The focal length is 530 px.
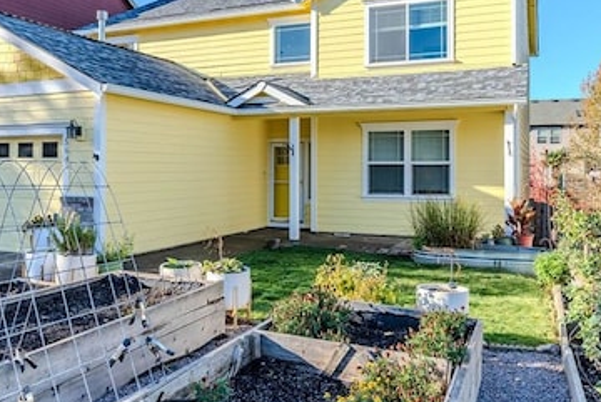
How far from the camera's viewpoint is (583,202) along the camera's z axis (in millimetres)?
20597

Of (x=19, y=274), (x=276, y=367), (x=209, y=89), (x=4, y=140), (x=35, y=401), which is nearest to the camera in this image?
(x=35, y=401)

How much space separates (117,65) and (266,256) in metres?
4.51

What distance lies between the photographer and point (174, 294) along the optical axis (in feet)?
17.0

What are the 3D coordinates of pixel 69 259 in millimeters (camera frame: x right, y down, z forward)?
(-3071, 761, 7077)

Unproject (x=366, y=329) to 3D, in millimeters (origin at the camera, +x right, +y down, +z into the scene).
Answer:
(586, 1136, 4840)

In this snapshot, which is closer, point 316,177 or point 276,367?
point 276,367

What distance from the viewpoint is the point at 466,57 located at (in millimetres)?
10694

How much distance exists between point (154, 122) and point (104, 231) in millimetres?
2146

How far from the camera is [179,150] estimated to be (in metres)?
10.2

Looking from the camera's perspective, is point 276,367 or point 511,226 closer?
point 276,367

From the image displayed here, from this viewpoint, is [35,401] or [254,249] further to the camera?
[254,249]

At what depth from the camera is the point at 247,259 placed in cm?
933

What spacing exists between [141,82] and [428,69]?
5780mm

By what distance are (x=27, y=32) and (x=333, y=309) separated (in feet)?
25.9

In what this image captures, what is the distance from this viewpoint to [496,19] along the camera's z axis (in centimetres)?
1039

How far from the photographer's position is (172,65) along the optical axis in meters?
12.2

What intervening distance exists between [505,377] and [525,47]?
880 cm

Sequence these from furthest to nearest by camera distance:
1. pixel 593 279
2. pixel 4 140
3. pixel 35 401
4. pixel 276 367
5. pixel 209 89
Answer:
pixel 209 89 → pixel 4 140 → pixel 593 279 → pixel 276 367 → pixel 35 401

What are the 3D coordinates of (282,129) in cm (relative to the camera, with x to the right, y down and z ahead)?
(-44, -179, 1301)

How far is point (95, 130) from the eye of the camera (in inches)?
338

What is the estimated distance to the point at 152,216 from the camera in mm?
9527

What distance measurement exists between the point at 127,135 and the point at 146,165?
650 millimetres
